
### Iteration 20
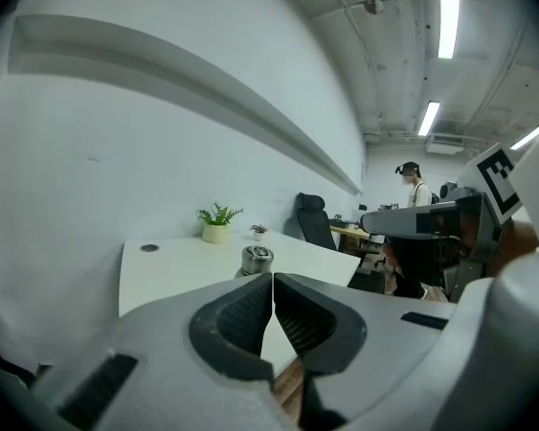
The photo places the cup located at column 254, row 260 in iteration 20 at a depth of 216 mm.

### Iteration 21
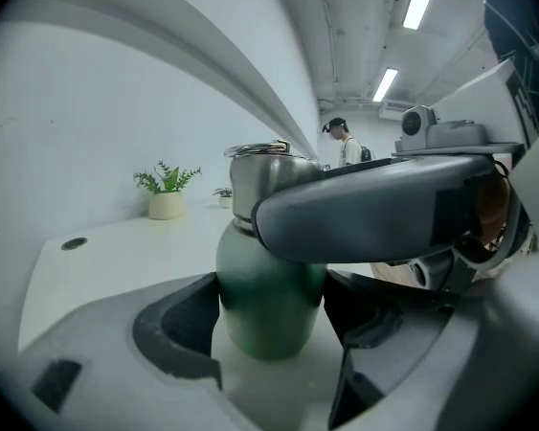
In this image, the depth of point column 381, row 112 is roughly 2833 mm.
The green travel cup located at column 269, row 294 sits 64 mm from the camera.
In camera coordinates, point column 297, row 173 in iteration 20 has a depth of 1199 mm.
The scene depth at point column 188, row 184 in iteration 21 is 543 mm.
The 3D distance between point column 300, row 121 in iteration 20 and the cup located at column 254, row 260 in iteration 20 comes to 954 mm.
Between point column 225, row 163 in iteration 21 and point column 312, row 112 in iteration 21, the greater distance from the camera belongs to point column 312, row 112 in iteration 21.
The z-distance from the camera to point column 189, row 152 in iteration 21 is 515 mm.
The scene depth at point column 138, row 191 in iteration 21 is 367 mm.
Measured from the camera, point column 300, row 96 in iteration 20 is 794 mm away.
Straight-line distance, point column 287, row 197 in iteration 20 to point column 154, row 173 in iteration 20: 911 mm.
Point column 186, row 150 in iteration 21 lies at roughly 505 mm from the camera.
